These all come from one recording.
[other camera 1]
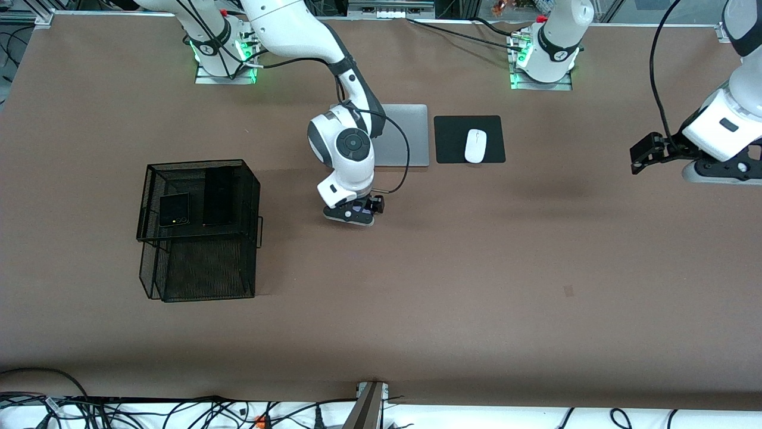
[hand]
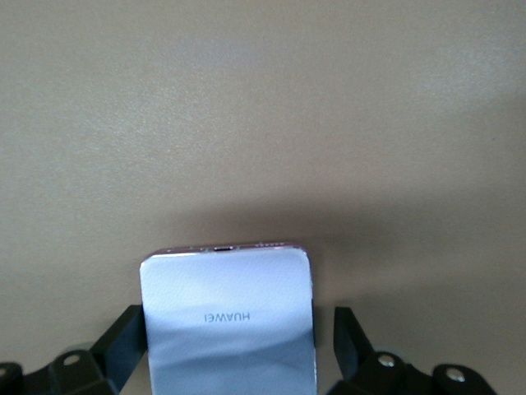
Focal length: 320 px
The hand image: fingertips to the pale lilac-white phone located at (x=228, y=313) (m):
0.032
